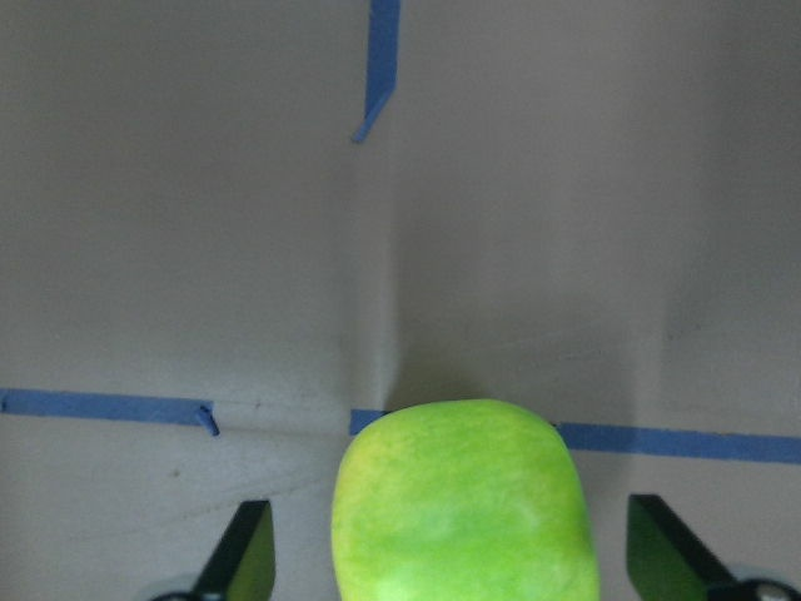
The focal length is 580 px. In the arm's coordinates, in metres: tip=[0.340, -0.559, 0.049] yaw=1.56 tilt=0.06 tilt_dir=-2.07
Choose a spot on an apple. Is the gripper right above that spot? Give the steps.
Apple: pixel (459, 506)
Where the gripper would land: (445, 510)
Gap right in the picture ≈ 0.004 m
Gap up in the picture ≈ 0.004 m
Picture right, in the arm's axes = (cos(yaw), sin(yaw)) = (cos(1.56), sin(1.56)) = (0.011, 1.000)
Picture up, in the arm's axes = (-sin(yaw), cos(yaw)) = (-1.000, 0.011)
Move = gap right × picture right + gap up × picture up = 0.004 × (0.011, 1.000) + 0.004 × (-1.000, 0.011) = (-0.004, 0.004) m
Goal = tip + move = (0.340, -0.559) + (-0.004, 0.004) = (0.336, -0.555) m
Length of the move = √((-0.004)² + 0.004²) = 0.006 m
Lined up (within 0.02 m)? 0.006 < 0.02, so yes
